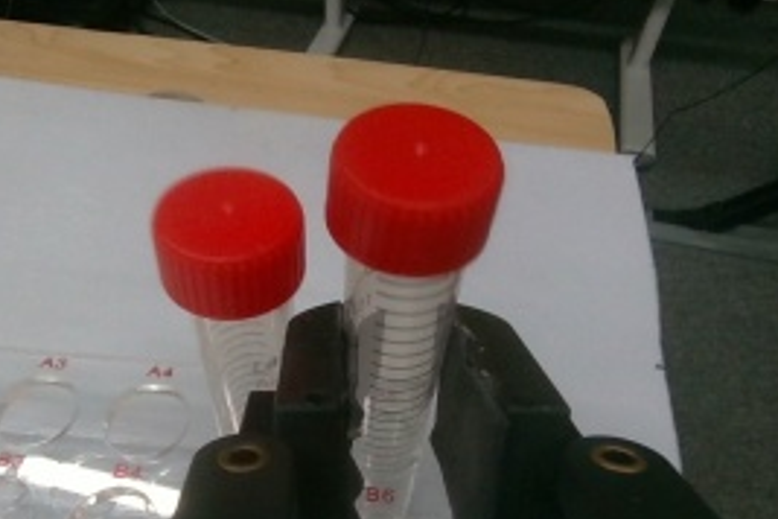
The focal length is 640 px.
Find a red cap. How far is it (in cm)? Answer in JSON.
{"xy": [415, 188], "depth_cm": 6.0}
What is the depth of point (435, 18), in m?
1.696
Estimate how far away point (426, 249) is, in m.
0.063
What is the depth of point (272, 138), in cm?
31.2
